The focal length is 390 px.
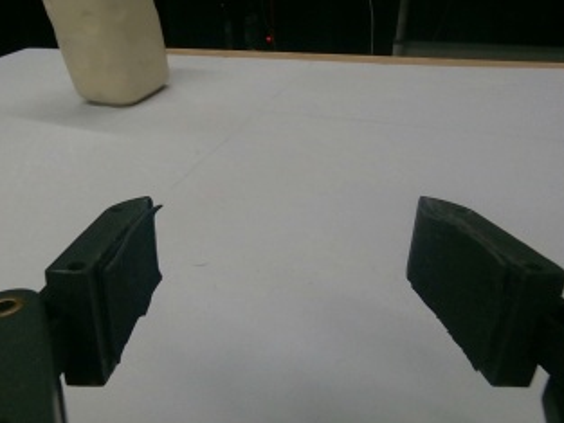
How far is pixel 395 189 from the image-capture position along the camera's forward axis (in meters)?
0.238

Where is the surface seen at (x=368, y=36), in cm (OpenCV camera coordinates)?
(35.0, -71.3, 162.6)

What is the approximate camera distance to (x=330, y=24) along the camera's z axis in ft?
5.573

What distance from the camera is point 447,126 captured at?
0.984ft

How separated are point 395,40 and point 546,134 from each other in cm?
146.0

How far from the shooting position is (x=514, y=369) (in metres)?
0.076

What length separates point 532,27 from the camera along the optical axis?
1.445 metres

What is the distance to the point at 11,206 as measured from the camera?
0.246 metres

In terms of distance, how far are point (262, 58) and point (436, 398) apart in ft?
1.448

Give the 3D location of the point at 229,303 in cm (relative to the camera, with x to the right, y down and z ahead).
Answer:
(-2.4, 4.1, 17.4)

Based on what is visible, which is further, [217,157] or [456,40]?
[456,40]

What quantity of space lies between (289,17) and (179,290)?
189.9 cm

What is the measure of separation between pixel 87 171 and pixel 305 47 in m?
1.744

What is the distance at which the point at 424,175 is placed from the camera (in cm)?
24.8

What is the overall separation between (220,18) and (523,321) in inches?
75.98

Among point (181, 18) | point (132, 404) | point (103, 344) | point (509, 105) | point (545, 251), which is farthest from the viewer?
point (181, 18)

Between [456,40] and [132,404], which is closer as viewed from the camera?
[132,404]

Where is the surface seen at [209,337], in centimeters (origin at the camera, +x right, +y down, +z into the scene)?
(-3.0, 5.2, 16.0)

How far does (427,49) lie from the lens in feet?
5.297

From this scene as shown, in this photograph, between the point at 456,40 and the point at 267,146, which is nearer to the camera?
the point at 267,146

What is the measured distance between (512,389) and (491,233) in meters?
0.087

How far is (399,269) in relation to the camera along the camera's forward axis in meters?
0.187

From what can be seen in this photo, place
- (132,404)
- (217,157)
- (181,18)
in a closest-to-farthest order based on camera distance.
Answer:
(132,404) → (217,157) → (181,18)
